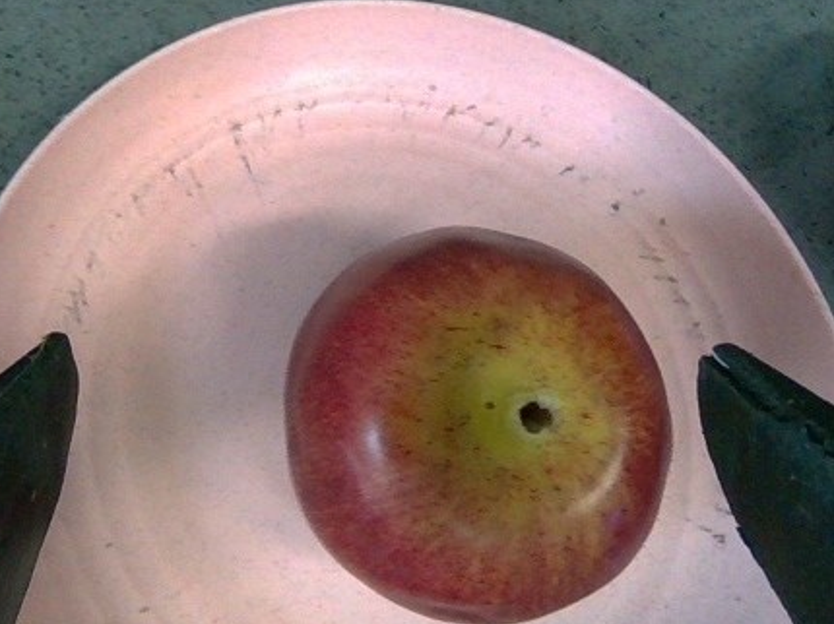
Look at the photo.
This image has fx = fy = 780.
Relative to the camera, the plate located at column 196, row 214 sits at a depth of 22.3 centimeters.
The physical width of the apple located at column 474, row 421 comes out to 7.1 centimeters.
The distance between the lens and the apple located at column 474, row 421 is 13.3 centimeters.
